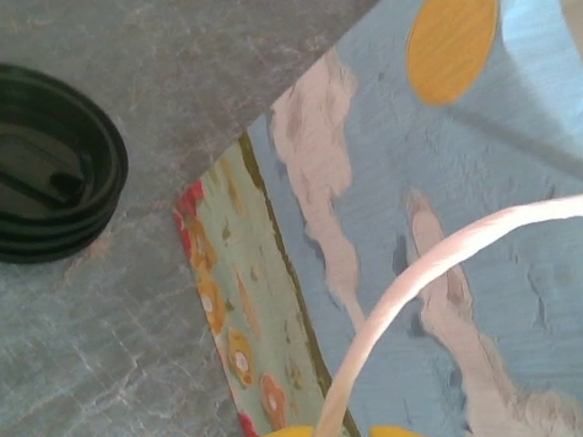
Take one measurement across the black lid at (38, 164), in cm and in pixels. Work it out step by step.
Physical span ~ 9.4 cm
Edges: (38, 73), (38, 260)
Apparent span = 260 - 73 = 187 px
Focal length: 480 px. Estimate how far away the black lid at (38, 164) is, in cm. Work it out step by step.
Distance from the camera = focal length * physical span / apparent span = 480 * 9.4 / 187 = 24.1 cm
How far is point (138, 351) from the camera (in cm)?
29.0
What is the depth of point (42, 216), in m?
0.21
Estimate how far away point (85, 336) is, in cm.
27.6
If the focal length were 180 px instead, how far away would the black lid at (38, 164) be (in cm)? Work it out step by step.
Distance from the camera = focal length * physical span / apparent span = 180 * 9.4 / 187 = 9.0 cm
